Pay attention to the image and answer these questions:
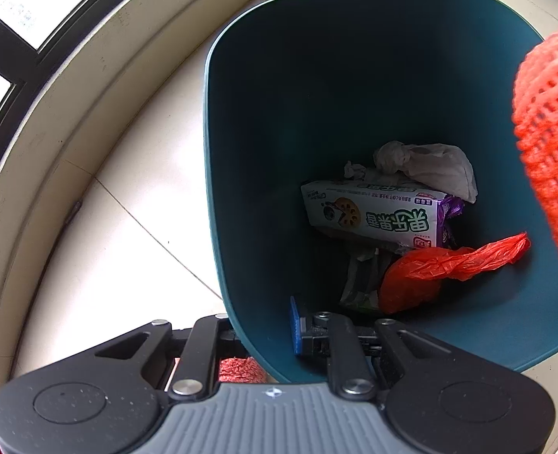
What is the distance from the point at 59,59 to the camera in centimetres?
34.4

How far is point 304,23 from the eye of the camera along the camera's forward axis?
0.158m

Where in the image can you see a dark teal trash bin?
[276,137]

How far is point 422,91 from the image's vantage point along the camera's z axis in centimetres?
22.1

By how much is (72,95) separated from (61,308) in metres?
0.413

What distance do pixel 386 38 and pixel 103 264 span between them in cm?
51.5

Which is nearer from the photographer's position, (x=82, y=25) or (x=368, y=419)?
(x=368, y=419)

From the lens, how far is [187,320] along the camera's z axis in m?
0.378

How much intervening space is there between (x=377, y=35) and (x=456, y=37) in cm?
6.6

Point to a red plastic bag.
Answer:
(446,265)

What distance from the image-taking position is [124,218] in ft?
1.489

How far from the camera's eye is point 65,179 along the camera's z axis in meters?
0.458

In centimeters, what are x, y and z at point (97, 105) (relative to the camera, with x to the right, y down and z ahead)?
(-34.6, -23.3, 43.9)

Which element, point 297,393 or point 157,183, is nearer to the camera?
point 297,393

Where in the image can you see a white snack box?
(376, 215)

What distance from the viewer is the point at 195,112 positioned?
1.587 ft

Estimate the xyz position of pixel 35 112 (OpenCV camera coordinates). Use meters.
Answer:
(-0.419, -0.199, 0.336)

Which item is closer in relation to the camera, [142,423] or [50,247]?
[142,423]

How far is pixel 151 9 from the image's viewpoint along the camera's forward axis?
1.311ft

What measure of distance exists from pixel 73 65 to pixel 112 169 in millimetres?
226
